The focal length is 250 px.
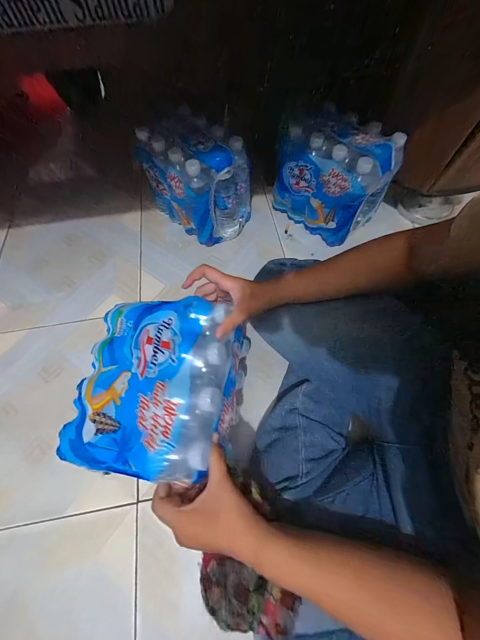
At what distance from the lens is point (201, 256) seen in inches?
27.05

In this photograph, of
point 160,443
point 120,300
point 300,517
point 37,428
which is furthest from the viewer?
point 120,300

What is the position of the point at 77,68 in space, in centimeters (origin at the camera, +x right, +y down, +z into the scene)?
(-33.3, -51.6, 50.4)

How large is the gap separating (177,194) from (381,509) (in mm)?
716

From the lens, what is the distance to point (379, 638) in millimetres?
230

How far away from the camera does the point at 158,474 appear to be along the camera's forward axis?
281 mm

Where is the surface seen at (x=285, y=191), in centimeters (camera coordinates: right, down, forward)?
(12.8, -36.2, 69.1)

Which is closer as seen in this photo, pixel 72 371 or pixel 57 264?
pixel 72 371

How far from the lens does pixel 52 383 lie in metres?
0.550

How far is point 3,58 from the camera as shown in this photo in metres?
0.490

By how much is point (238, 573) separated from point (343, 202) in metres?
0.686

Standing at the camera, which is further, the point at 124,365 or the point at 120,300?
the point at 120,300

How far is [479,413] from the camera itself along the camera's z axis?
0.218 metres

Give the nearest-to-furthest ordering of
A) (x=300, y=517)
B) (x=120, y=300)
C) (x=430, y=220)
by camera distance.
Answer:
(x=300, y=517) < (x=120, y=300) < (x=430, y=220)

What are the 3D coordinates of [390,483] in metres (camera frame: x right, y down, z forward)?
(0.217, 0.236, 0.355)

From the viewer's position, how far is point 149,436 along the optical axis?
292mm

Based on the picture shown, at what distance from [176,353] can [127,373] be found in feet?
0.265

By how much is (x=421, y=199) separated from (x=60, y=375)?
1.050 meters

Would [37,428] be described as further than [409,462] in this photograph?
Yes

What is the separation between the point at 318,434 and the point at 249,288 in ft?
0.885

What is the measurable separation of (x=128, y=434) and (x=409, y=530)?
1.220 ft

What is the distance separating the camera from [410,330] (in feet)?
1.139

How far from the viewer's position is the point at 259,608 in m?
0.266
